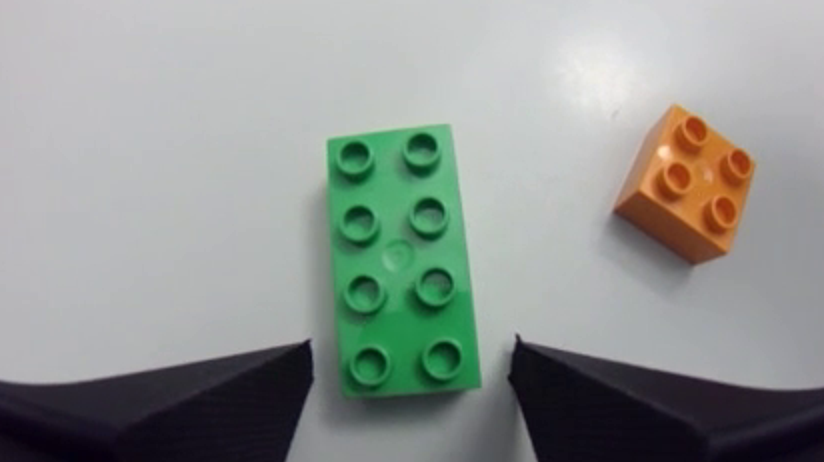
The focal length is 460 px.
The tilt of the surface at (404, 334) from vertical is 88°.
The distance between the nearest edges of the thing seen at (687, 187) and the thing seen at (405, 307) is 42 millimeters.
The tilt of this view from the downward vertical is 13°.
